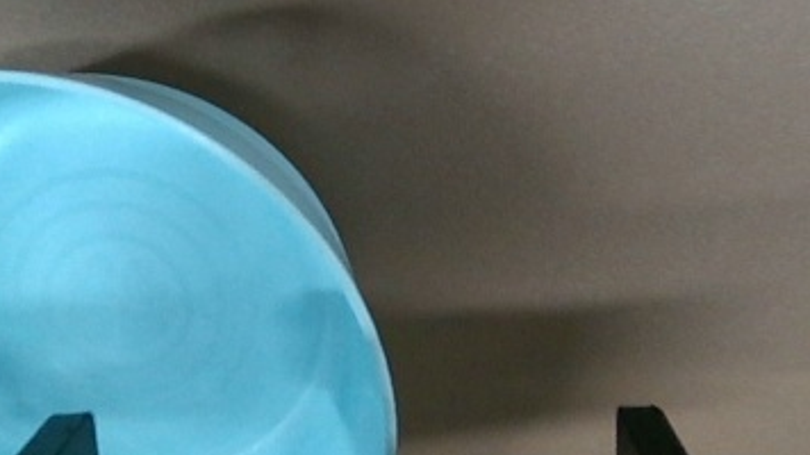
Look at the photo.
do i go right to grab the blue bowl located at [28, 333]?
No
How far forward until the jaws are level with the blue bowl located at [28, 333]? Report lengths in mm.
About 26 mm
